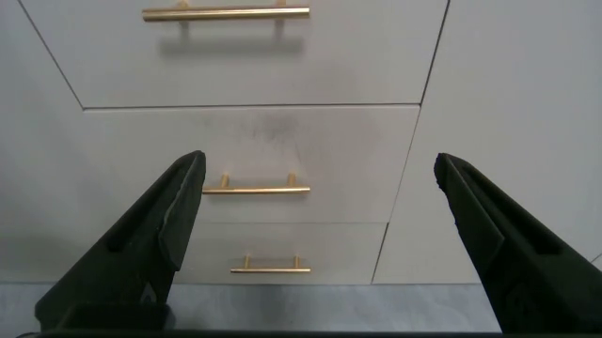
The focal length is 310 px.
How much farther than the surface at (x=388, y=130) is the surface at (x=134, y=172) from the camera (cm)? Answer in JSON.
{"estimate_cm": 6.4}
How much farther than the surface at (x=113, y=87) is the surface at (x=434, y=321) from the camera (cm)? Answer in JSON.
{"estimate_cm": 35.6}
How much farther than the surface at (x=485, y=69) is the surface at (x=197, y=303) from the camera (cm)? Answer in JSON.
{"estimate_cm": 45.7}
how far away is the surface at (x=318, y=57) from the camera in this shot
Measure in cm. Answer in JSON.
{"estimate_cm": 30.4}
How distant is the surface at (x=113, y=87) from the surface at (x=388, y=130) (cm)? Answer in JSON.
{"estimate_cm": 31.4}
